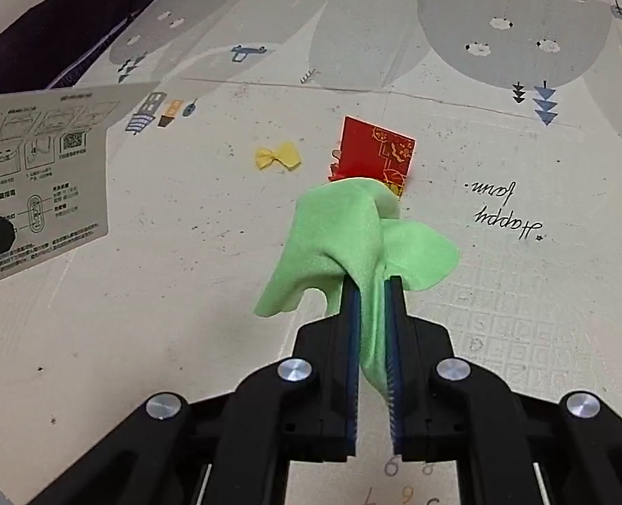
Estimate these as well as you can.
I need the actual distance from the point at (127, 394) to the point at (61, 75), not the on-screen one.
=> About 81.8 centimetres.
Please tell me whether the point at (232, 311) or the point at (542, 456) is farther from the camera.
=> The point at (232, 311).
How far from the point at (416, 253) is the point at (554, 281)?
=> About 36.8 centimetres.
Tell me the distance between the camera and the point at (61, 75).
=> About 85.4 centimetres.
